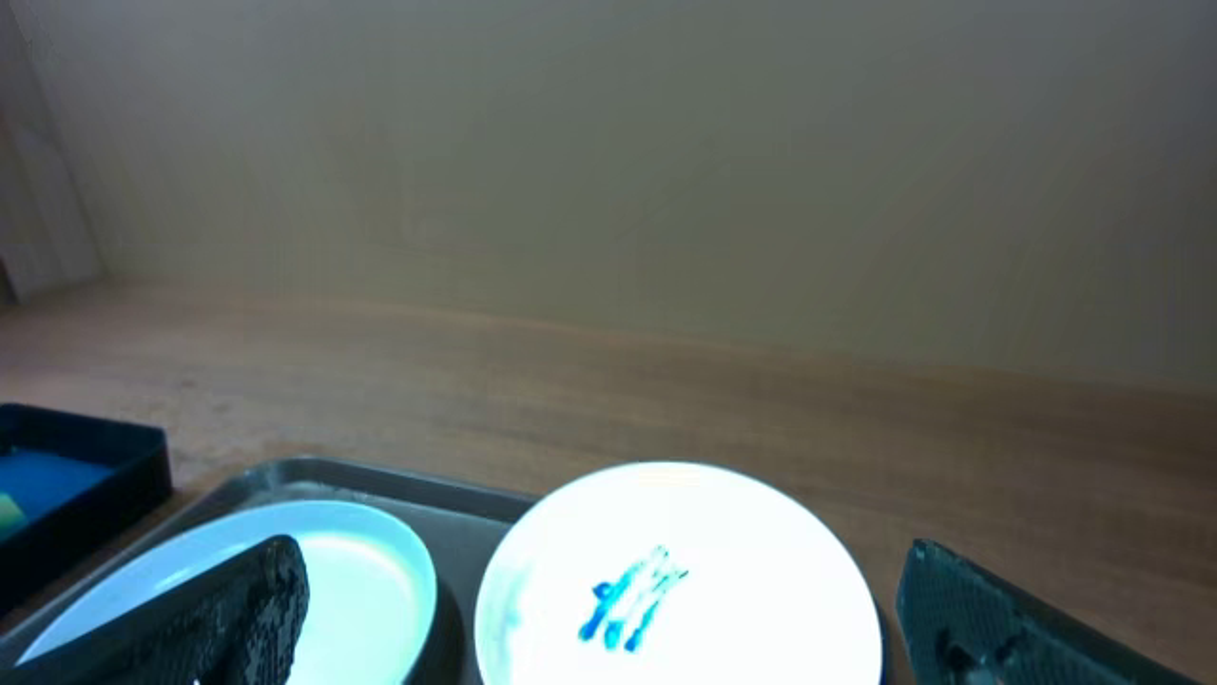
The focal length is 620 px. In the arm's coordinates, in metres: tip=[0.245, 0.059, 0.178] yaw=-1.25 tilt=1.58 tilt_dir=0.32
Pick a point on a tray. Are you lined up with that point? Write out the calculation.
Tray: pixel (459, 514)
Spot straight below the gripper: below the picture
Offset right in the picture: about -0.094 m
Offset up in the picture: about 0.239 m
Picture right, in the arm's axes = (cos(yaw), sin(yaw)) = (cos(-1.25), sin(-1.25)) = (0.315, -0.949)
Picture up, in the arm's axes = (-sin(yaw), cos(yaw)) = (0.949, 0.315)
Move = offset right * picture right + offset up * picture up = -0.094 * (0.315, -0.949) + 0.239 * (0.949, 0.315) = (0.197, 0.164) m
New position = tip + move = (0.245, 0.059) + (0.197, 0.164) = (0.442, 0.223) m
Length of the move = sqrt(0.197^2 + 0.164^2) = 0.256 m
Lined up (within 0.02 m)? 0.256 >= 0.02, so no
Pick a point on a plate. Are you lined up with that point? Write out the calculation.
Plate: pixel (670, 579)
Spot straight below the gripper: below the picture
Offset right in the picture: about 0.031 m
Offset up in the picture: about 0.168 m
Picture right, in the arm's axes = (cos(yaw), sin(yaw)) = (cos(-1.25), sin(-1.25)) = (0.315, -0.949)
Picture up, in the arm's axes = (-sin(yaw), cos(yaw)) = (0.949, 0.315)
Move = offset right * picture right + offset up * picture up = 0.031 * (0.315, -0.949) + 0.168 * (0.949, 0.315) = (0.169, 0.024) m
New position = tip + move = (0.245, 0.059) + (0.169, 0.024) = (0.414, 0.083) m
Length of the move = sqrt(0.169^2 + 0.024^2) = 0.171 m
Lined up (within 0.02 m)? 0.171 >= 0.02, so no
